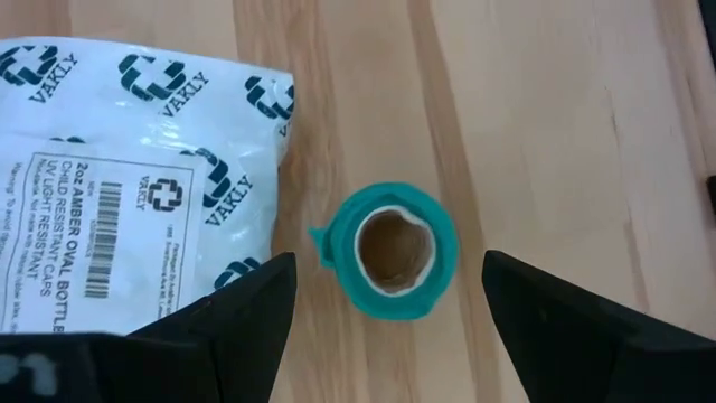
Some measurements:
If you walked around to the far side and faced the camera, would the green roll located at (394, 199) be on your left or right relative to the white packet located at (93, 91)? Format: JSON
Answer: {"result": "left"}
Which side of the gripper, from the camera's view, would an incorrect description put the white packet located at (93, 91) on, right or left? Format: JSON
Answer: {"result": "right"}
